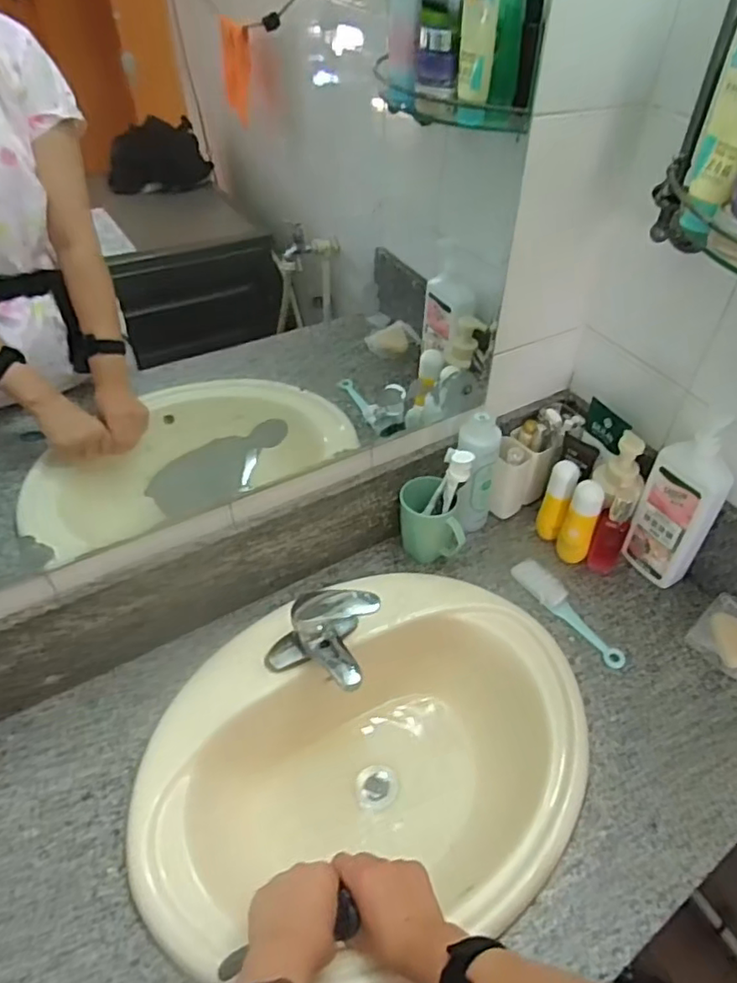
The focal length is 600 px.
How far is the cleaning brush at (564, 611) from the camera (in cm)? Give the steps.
Opposite edges: (517, 563), (624, 666)
Real size across the view ≈ 21.5 cm
Size in the image = √((624 - 517)² + (666 - 563)²) = 149 px
Distance from the camera = focal length × real size / size in the image = 600 × 21.5 / 149 = 86.6 cm
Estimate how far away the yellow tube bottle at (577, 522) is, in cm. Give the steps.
Opposite edges: (594, 480), (566, 563)
Real size across the view ≈ 13.3 cm
Size in the image = √((594 - 566)² + (563 - 480)²) = 88 px
Distance from the camera = focal length × real size / size in the image = 600 × 13.3 / 88 = 90.7 cm
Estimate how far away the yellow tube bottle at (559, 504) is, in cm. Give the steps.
Opposite edges: (569, 460), (542, 540)
Real size across the view ≈ 13.1 cm
Size in the image = √((569 - 542)² + (540 - 460)²) = 84 px
Distance from the camera = focal length × real size / size in the image = 600 × 13.1 / 84 = 93.6 cm
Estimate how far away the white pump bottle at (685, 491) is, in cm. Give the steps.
Opposite edges: (721, 416), (652, 583)
Real size across the view ≈ 25.9 cm
Size in the image = √((721 - 652)² + (583 - 416)²) = 181 px
Distance from the camera = focal length × real size / size in the image = 600 × 25.9 / 181 = 85.9 cm
